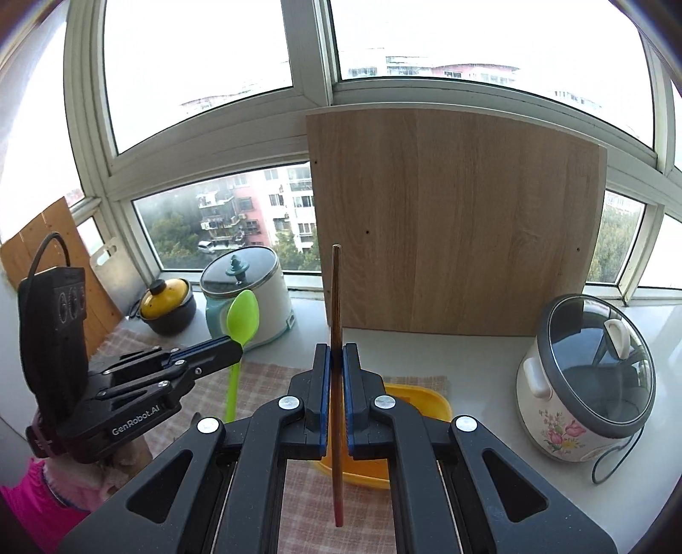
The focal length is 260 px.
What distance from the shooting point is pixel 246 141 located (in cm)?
42.0

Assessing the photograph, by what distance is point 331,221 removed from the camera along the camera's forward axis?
439 millimetres

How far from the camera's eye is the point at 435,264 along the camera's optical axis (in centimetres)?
42.8

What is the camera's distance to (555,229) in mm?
330

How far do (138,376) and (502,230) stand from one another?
500 millimetres

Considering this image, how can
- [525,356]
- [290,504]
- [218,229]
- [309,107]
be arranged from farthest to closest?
[218,229], [309,107], [525,356], [290,504]

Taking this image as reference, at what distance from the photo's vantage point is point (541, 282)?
0.382 m

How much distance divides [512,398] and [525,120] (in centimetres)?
46.1

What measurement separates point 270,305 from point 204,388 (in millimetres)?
217

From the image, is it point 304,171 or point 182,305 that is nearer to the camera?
point 304,171

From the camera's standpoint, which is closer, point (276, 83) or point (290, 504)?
point (290, 504)

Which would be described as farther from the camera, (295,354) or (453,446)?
(295,354)

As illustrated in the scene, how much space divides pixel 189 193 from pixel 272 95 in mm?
370

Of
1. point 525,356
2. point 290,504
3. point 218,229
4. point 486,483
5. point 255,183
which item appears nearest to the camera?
point 486,483

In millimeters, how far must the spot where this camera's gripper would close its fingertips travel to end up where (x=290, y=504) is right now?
315

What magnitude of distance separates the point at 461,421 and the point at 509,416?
40.0 cm

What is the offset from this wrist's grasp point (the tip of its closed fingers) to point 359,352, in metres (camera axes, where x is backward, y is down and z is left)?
(-0.359, 0.094, -0.045)

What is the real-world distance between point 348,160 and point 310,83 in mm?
158

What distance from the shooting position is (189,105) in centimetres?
41.7

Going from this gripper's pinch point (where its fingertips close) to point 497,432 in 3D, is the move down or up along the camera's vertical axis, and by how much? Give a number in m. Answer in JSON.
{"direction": "down", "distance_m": 0.201}

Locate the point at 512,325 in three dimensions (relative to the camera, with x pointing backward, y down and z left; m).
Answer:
(-0.440, 0.084, -0.359)

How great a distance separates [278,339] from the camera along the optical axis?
537 millimetres

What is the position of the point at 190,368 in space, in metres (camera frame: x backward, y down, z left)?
(-0.145, 0.055, 0.094)

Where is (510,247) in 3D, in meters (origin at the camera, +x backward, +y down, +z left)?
(-0.374, -0.062, -0.298)

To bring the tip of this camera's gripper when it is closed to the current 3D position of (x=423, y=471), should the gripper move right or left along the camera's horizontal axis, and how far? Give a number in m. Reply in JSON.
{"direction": "right", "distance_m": 0.021}

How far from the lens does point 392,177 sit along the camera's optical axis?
1.236 feet

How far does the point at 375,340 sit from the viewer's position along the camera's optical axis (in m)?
0.505
